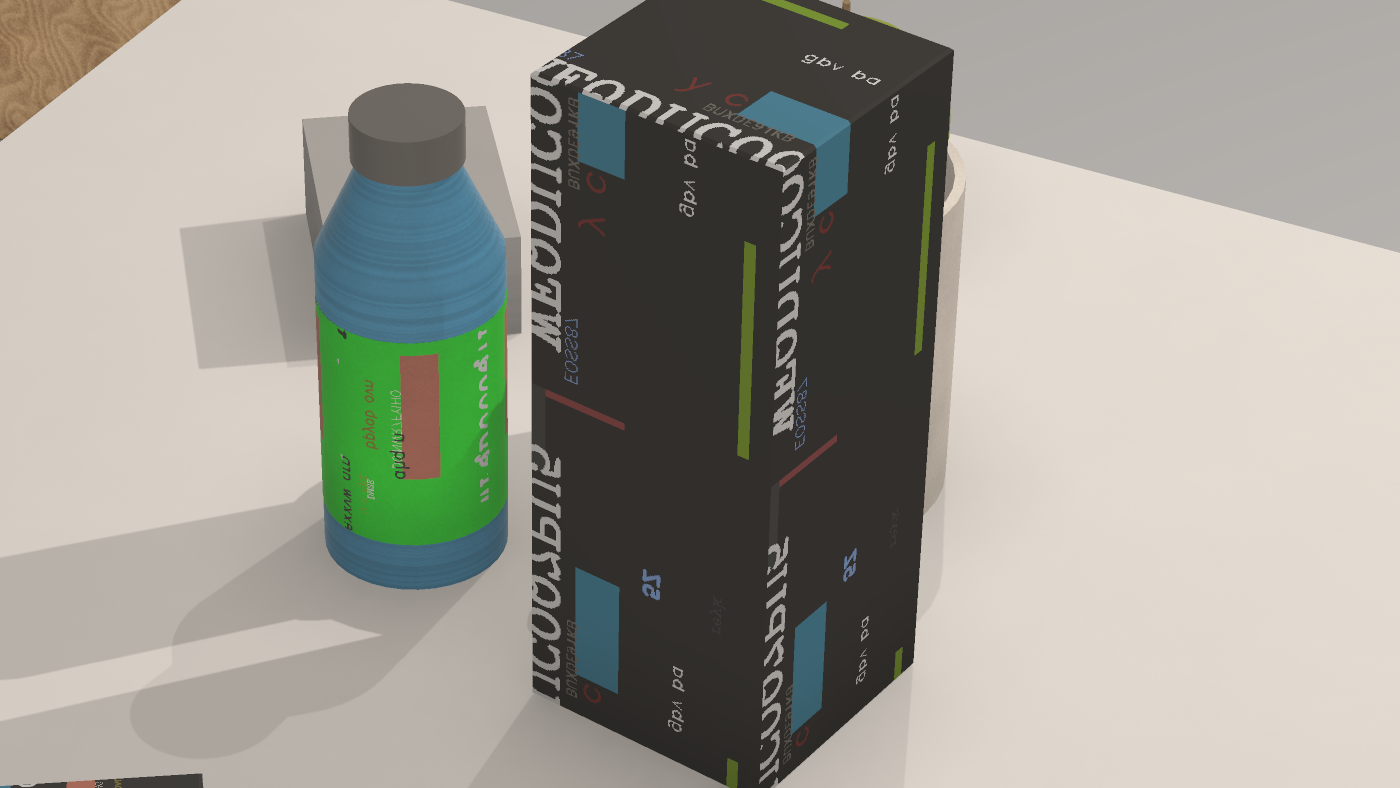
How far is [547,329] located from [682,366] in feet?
0.134

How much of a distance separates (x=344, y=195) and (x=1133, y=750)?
0.815 feet

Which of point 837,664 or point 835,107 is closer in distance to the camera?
point 835,107

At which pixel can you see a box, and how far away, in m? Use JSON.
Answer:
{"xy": [732, 372], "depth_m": 0.929}

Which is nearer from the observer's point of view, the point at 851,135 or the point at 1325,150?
the point at 851,135

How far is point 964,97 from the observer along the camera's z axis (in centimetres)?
263.4

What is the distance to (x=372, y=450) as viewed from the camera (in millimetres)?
1041

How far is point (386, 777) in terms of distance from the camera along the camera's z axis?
1.000m

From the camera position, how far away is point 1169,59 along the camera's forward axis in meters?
2.683

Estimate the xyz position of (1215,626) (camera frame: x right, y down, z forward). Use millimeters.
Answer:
(138, 62, 1060)

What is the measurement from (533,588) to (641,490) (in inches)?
2.23

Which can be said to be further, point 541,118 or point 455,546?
point 455,546

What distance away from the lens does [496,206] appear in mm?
1164

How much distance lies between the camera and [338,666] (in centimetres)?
103.7

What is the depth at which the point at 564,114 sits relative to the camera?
924 millimetres

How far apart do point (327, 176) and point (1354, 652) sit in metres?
0.339

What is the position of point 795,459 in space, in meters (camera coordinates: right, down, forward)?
(0.023, 0.016, 0.945)

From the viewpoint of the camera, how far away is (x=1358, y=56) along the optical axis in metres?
2.692
